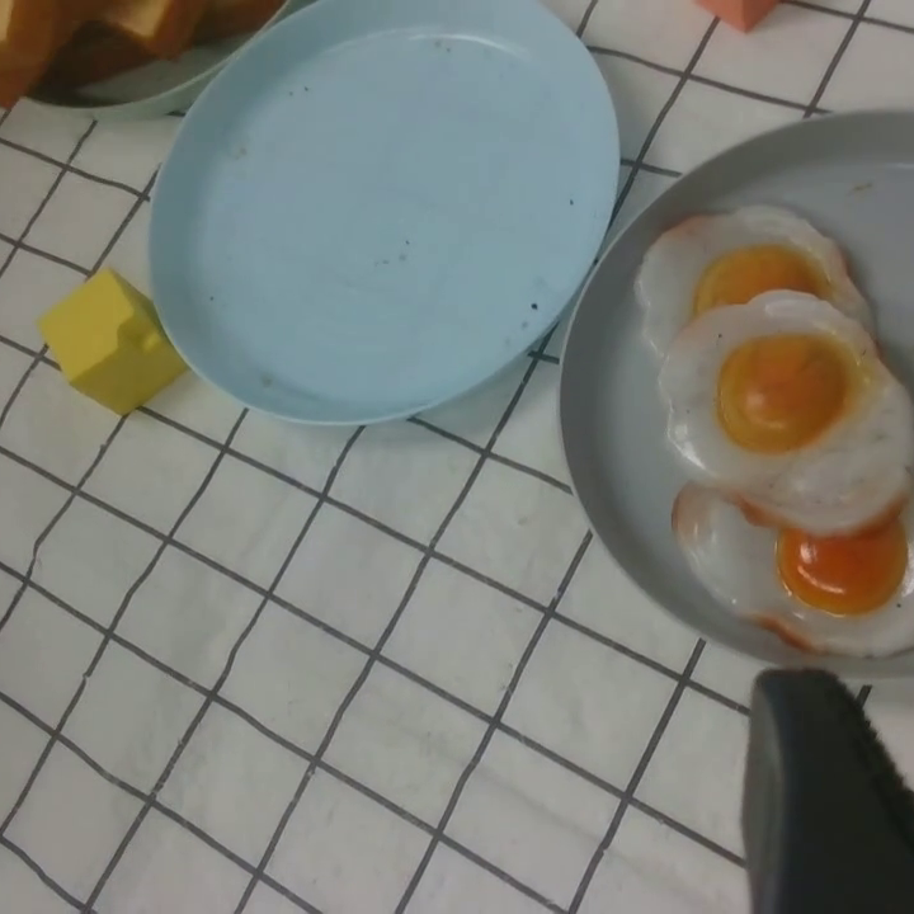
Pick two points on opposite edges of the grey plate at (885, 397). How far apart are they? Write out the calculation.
Actual size ~ 18.3 cm
Edge pixels: (885, 113), (885, 678)
Apparent size = 678 - 113 = 565 px
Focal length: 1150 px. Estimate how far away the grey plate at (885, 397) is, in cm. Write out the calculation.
Distance from the camera = focal length * actual size / apparent size = 1150 * 18.3 / 565 = 37.2 cm
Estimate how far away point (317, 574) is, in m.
0.41
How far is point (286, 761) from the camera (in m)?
0.39
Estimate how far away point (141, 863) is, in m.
0.39
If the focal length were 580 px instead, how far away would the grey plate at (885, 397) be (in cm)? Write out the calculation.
Distance from the camera = focal length * actual size / apparent size = 580 * 18.3 / 565 = 18.8 cm
